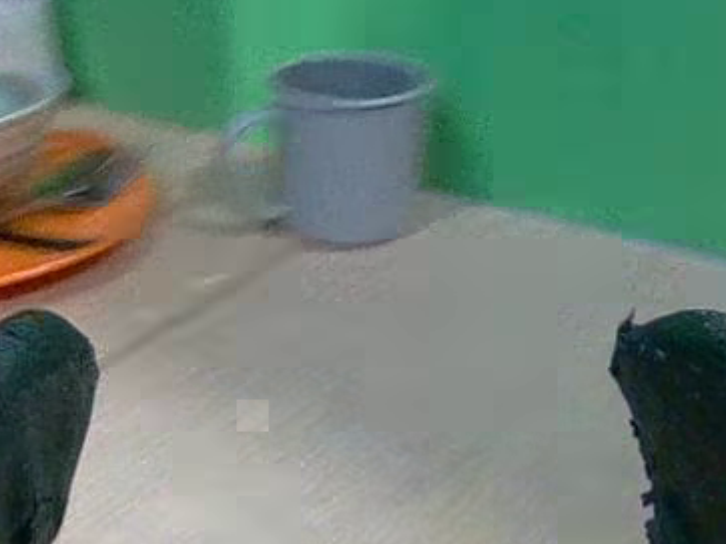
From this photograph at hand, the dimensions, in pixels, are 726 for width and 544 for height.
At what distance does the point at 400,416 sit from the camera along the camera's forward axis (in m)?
0.302

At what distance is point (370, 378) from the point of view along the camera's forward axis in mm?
322

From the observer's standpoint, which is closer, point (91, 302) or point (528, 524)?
point (528, 524)

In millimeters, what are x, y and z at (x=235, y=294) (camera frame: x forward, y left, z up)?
(380, 60, -10)

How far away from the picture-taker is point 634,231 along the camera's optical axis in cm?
42.8

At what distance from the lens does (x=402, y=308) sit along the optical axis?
36.9 cm

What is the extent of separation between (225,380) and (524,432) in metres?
0.115

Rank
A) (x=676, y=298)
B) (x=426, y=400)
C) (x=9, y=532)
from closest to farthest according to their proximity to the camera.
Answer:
(x=9, y=532)
(x=426, y=400)
(x=676, y=298)

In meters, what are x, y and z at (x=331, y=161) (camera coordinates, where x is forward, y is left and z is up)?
(0.395, 0.016, 0.053)

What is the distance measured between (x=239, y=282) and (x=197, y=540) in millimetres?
161

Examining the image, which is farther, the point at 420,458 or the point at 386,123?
the point at 386,123

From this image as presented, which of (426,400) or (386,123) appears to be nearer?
(426,400)

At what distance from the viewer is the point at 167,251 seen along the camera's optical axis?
1.362 feet

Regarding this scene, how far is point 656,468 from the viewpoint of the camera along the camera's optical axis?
94 millimetres

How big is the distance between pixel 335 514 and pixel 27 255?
0.760ft

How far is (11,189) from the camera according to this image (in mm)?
439

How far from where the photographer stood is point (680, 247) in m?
0.419

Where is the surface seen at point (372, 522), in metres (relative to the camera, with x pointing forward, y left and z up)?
(0.256, -0.002, -0.078)

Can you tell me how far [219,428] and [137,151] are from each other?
0.306 m

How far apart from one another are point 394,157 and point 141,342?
5.88 inches

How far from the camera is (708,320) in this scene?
0.089 m

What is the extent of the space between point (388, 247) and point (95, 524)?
0.213m

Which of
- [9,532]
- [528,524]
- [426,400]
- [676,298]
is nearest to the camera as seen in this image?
[9,532]
